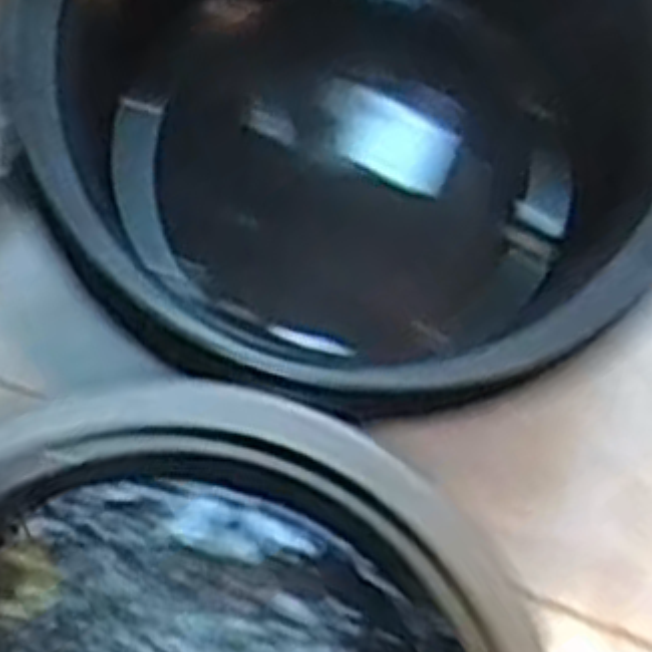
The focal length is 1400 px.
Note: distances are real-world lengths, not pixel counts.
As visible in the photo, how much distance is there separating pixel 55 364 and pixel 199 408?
7.89 inches

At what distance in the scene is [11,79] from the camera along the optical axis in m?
0.61

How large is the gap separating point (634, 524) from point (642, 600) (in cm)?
3.9

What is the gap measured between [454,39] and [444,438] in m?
0.24

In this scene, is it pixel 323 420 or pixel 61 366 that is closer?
pixel 323 420

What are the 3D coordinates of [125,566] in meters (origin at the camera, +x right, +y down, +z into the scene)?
(-0.094, 0.112, 0.661)

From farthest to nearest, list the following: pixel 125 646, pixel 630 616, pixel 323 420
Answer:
pixel 630 616 > pixel 125 646 > pixel 323 420

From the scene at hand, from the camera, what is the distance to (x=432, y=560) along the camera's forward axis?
0.59m

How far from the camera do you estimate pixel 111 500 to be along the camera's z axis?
2.165 feet

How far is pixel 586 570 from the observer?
744 mm

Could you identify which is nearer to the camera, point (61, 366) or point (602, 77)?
point (602, 77)

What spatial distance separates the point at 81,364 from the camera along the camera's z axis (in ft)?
2.56

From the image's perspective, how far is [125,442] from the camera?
1.945 feet

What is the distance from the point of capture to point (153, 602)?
26.08 inches

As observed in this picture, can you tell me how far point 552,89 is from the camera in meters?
0.75

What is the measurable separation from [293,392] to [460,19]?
0.988 feet

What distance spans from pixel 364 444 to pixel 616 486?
22.6 cm

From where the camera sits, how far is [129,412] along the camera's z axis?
1.984 ft

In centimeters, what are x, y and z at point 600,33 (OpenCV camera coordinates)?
(13.8, -14.7, 70.2)

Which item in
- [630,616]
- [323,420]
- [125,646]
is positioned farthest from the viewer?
[630,616]

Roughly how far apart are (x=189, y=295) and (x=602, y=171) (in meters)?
0.23

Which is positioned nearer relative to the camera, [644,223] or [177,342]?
[177,342]

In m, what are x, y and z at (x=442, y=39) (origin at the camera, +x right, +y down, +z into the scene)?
(0.069, -0.168, 0.816)
